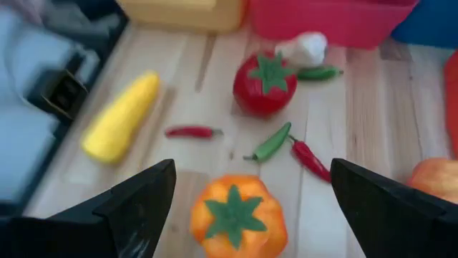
Input: Which should a helper touch first if told to work through the objects from right to left in this photo, the orange pepper @ (237,216) or the yellow squash?
[A] the orange pepper
[B] the yellow squash
Output: [A]
Input: If a grasp were aimed at the exact centre of this view, on which side of the gripper would the yellow squash be, right or left?
[A] left
[B] right
Output: [A]
Input: With depth measured from the camera, does `depth(the green chilli) < depth(the orange pepper @ (237,216))` hold?
[A] yes
[B] no
Output: [B]
Input: When listing objects in order starting from the image's right edge, does the white garlic bulb come after or before the gripper?
[A] before
[B] after
Output: [A]
Input: To bring the camera into contact with one of the orange pepper @ (237,216) or the yellow squash, which needs less travel?
[A] the yellow squash
[B] the orange pepper
Output: [B]
Input: Which gripper side, right or left, should face away from the white garlic bulb for a sideways push, as the camera sees it?
[A] left
[B] right
Output: [A]
